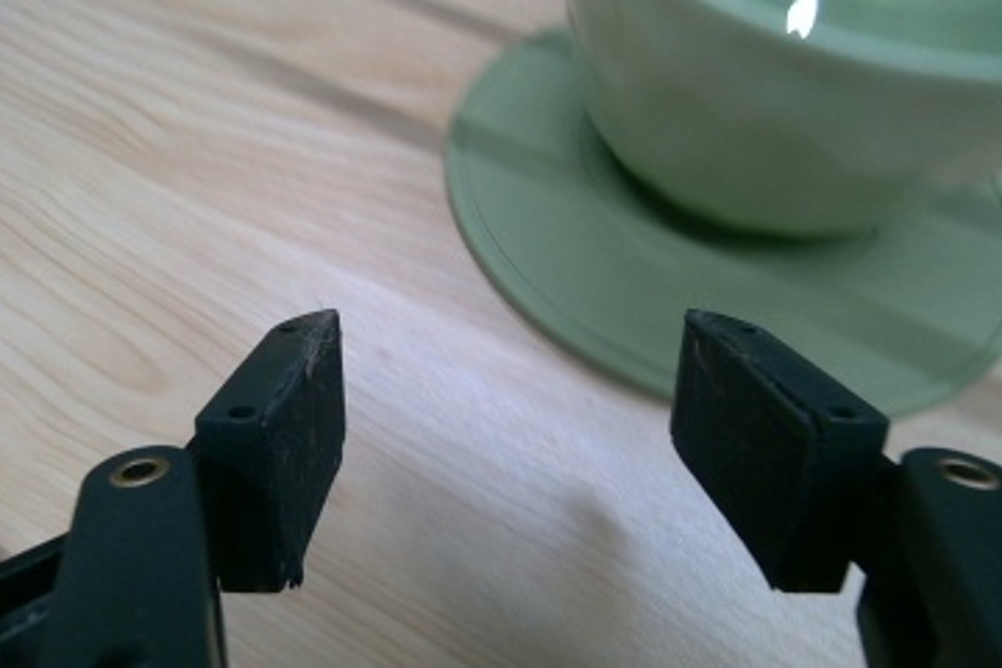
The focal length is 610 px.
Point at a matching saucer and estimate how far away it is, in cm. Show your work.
Position in the image: (897, 301)
Edges: (447, 156), (1001, 350)
Size in pixels = √((1001 - 447)² + (350 - 156)²) = 587 px
Actual size ≈ 14.5 cm
Distance = focal length · actual size / size in pixels = 610 · 14.5 / 587 = 15.1 cm
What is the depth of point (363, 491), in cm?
12.2
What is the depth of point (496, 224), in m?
0.16
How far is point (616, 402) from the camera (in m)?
0.14
